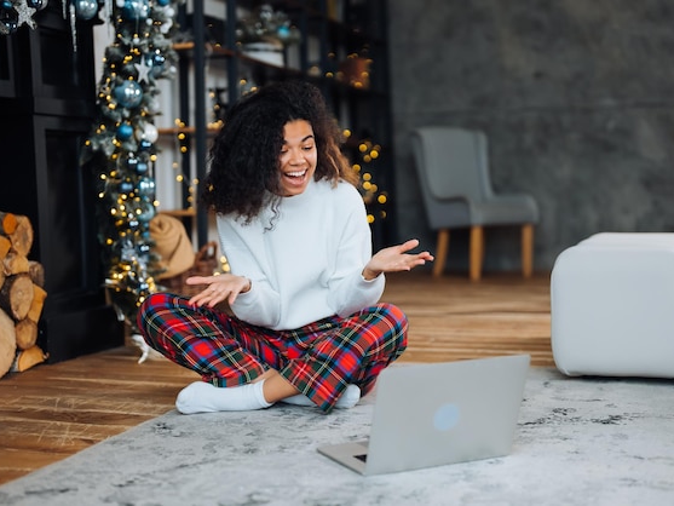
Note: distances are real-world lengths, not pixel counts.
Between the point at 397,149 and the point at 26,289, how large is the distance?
3.76m

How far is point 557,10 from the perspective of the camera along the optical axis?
19.4 feet

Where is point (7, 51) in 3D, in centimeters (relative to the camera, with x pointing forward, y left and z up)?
(291, 97, 60)

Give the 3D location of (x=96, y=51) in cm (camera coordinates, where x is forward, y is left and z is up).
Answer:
(348, 85, 71)

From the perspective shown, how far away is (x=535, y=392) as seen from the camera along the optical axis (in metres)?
2.50

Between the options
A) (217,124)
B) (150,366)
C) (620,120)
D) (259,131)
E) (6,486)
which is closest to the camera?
(6,486)

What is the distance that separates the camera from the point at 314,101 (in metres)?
2.36

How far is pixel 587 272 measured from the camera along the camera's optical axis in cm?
263

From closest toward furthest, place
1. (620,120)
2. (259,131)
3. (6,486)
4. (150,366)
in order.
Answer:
(6,486), (259,131), (150,366), (620,120)

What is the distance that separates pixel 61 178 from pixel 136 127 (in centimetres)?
29

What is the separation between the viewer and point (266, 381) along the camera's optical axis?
2301 millimetres

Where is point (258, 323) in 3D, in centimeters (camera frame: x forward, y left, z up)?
(239, 19, -17)

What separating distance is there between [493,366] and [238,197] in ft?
2.75

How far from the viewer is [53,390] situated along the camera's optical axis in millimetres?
2660

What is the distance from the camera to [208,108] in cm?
453

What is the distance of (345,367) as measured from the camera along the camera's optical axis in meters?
2.23

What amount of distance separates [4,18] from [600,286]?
70.7 inches

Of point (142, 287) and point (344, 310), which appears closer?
point (344, 310)

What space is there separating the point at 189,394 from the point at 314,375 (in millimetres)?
300

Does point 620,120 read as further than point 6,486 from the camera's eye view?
Yes

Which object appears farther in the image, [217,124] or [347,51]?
[347,51]

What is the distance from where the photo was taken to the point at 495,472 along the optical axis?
1.78 metres

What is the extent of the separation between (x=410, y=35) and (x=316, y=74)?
44.2 inches
